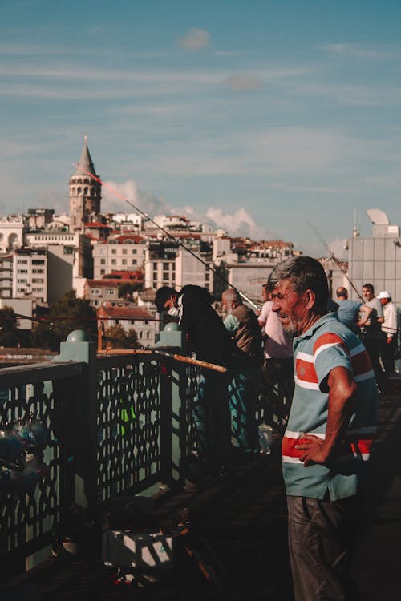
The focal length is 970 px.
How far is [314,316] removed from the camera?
133 inches

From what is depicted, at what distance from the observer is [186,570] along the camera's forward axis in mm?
4703

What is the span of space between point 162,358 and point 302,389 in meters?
3.34

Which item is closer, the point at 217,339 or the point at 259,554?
the point at 259,554

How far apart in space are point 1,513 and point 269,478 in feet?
10.5

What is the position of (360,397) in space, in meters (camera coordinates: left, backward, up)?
(-0.53, -3.23, -0.32)

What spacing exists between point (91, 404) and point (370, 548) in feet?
5.37

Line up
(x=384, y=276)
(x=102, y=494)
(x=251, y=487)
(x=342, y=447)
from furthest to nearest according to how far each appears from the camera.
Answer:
(x=384, y=276) > (x=251, y=487) > (x=102, y=494) > (x=342, y=447)

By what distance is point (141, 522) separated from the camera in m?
4.86

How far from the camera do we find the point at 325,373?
3119 millimetres

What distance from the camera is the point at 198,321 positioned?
7.29 metres

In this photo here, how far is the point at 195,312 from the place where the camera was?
7.29 m

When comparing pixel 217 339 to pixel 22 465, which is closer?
pixel 22 465

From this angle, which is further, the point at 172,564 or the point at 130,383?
the point at 130,383

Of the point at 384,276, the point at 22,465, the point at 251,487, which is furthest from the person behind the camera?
the point at 384,276

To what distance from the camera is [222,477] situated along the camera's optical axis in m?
7.01

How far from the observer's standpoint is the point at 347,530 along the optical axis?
3.23 meters

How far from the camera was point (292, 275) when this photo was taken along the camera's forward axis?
3.40 metres

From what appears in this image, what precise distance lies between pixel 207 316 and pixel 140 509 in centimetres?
252

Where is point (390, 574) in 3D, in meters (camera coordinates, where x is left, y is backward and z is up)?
(-0.90, -4.59, -1.29)

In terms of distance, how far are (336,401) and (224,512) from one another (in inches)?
118

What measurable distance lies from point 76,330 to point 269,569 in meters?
1.62

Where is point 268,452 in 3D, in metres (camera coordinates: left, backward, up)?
(-0.58, -8.33, -1.30)
